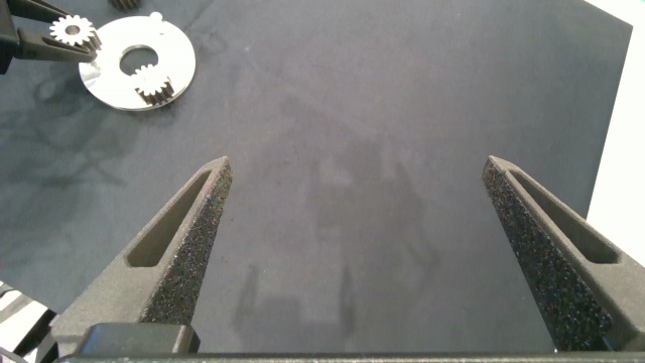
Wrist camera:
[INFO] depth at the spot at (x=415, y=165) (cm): 44
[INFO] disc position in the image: (x=106, y=86)
